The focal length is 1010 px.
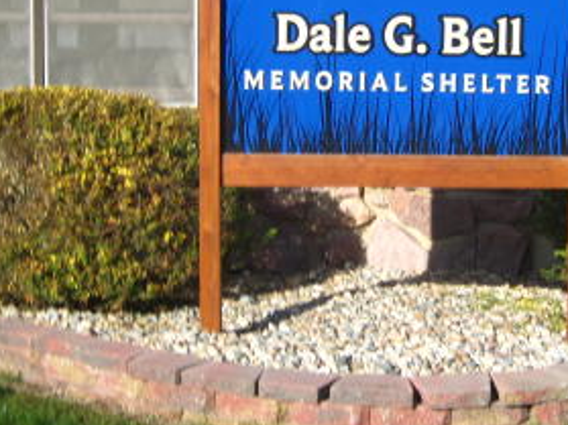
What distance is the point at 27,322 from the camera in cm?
501

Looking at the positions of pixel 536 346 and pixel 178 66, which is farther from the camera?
pixel 178 66

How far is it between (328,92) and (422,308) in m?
1.50

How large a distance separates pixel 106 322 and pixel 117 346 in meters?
0.81

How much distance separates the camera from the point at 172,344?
4.98 metres

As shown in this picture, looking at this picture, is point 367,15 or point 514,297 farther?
point 514,297

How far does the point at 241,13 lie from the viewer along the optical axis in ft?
15.8

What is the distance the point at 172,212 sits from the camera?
17.7 feet

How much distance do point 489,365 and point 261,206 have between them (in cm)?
242

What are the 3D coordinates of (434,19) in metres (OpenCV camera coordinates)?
(0.72, -0.93, 4.77)

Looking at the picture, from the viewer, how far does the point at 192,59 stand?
6752 mm

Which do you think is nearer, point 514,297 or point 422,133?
point 422,133

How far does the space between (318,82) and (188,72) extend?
211 centimetres

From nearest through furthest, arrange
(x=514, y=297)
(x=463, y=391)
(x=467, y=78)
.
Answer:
(x=463, y=391) < (x=467, y=78) < (x=514, y=297)

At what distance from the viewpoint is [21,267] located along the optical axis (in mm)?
5390

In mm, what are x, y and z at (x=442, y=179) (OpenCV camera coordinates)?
(763, -155, 4815)

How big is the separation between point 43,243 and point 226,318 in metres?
1.01

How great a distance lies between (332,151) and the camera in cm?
489

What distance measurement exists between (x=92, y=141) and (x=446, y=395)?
2316 mm

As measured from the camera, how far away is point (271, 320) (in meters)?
5.42

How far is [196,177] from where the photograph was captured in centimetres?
550

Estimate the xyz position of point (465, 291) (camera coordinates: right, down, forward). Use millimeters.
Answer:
(1092, 481, 6064)

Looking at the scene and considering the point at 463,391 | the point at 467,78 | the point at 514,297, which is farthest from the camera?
the point at 514,297
